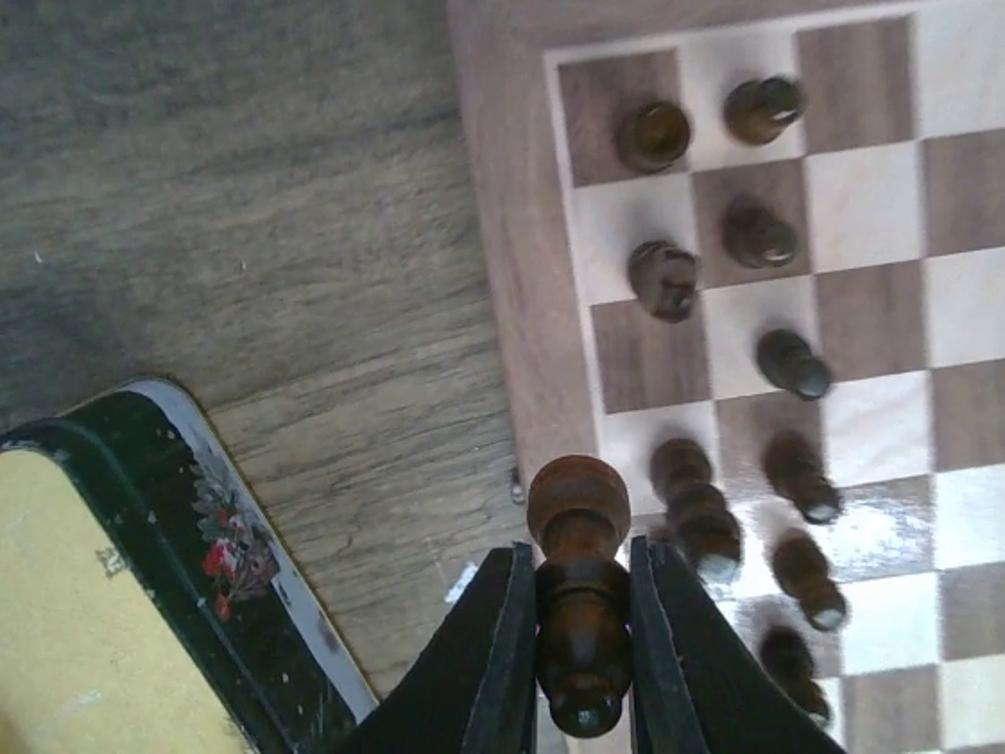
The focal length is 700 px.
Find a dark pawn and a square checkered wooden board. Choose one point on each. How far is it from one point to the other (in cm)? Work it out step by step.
Dark pawn: at (785, 359), depth ≈ 17.4 cm
Square checkered wooden board: at (957, 179), depth ≈ 18.1 cm
Offset across the image ≈ 6.6 cm
Depth offset = 18.1 - 17.4 = 0.7 cm
Straight-line distance = sqrt(offset across the image^2 + depth offset^2) = sqrt(6.6^2 + 0.7^2) = 6.6 cm
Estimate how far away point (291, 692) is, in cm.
19.7
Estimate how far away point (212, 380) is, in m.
0.213
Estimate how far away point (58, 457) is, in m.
0.162
